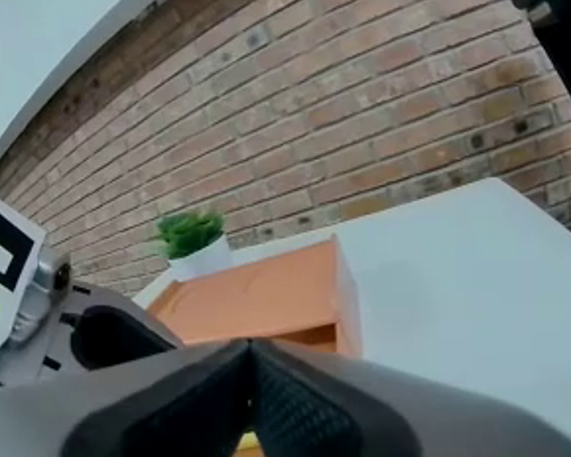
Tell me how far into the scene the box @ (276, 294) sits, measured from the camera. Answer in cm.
30.1 centimeters
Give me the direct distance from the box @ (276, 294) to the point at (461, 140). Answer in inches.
22.6 inches
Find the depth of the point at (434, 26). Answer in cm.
53.2 centimeters
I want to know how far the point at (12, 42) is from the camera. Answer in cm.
66.7 centimeters
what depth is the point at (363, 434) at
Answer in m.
0.057 meters
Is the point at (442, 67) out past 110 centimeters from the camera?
No
